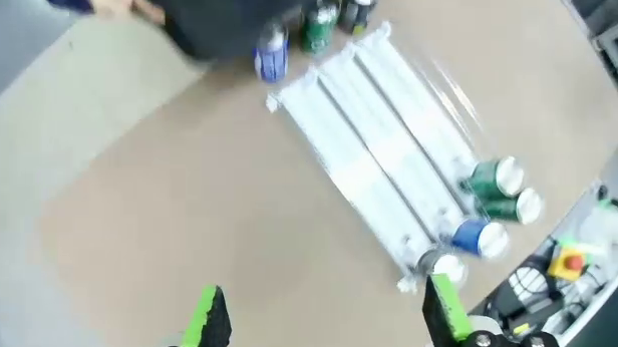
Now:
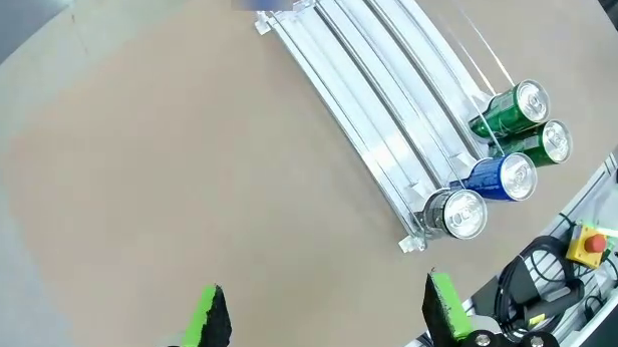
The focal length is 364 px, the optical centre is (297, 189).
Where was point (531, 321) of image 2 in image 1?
[515, 330]
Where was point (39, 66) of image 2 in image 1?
[42, 95]
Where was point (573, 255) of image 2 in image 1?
[554, 271]
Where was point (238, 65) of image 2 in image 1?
[252, 141]
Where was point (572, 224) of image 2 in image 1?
[554, 242]
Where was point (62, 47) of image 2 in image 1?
[63, 76]
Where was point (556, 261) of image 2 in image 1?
[539, 275]
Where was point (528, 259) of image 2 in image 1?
[512, 276]
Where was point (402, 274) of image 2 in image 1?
[400, 309]
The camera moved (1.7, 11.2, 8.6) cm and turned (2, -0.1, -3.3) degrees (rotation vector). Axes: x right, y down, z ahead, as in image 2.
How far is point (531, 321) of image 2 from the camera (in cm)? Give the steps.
In image 1: (515, 330)
Lens distortion: too large to triangulate
Depth ≈ 57.1 cm
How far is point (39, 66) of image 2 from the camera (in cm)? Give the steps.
In image 1: (42, 95)
Lens distortion: too large to triangulate
Depth ≈ 138.3 cm
